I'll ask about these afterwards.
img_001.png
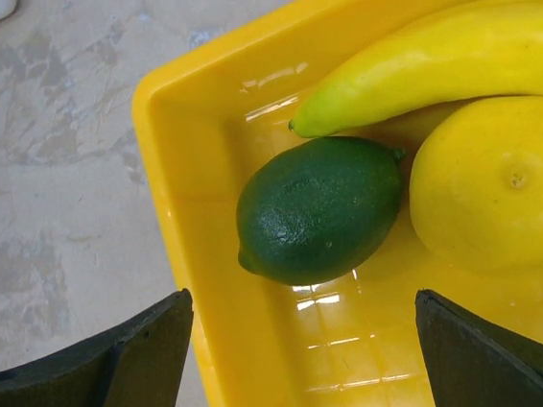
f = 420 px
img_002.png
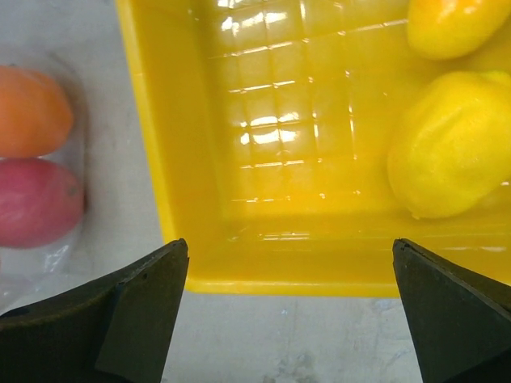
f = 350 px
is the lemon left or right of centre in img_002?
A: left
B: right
B
